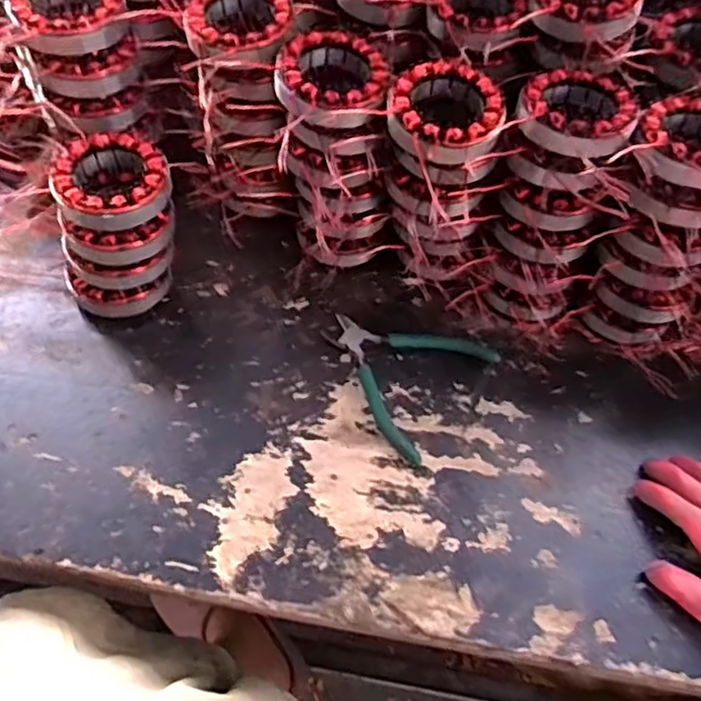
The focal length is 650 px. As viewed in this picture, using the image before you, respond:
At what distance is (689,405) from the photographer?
545mm

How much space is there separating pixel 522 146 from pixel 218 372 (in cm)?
30.8

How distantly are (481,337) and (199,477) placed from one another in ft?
0.90

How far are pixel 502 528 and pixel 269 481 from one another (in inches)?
7.11

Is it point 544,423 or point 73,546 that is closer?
point 73,546

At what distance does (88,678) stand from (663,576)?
39.7 cm

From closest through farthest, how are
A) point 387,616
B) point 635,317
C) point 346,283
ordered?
point 387,616 → point 635,317 → point 346,283

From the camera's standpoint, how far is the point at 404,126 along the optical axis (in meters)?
0.47

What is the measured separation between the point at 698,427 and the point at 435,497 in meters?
0.23

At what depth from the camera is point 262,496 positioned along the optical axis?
0.49 meters

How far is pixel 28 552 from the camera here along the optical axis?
1.504 ft

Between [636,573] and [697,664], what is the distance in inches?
2.59

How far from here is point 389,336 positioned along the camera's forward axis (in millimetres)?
579

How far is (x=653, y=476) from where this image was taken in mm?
508

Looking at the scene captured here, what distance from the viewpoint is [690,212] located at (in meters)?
0.47

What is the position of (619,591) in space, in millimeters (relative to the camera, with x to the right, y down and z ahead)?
(194, 174, 466)

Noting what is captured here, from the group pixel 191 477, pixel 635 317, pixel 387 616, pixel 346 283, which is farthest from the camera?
pixel 346 283

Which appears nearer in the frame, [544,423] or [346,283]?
[544,423]

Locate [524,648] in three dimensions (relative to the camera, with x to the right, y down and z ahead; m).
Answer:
(0.118, 0.202, 0.440)

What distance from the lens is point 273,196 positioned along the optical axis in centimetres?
61.2

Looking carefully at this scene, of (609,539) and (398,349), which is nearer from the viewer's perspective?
(609,539)

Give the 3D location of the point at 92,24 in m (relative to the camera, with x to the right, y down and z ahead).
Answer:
(-0.199, -0.252, 0.500)

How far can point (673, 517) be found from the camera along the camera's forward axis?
481 mm
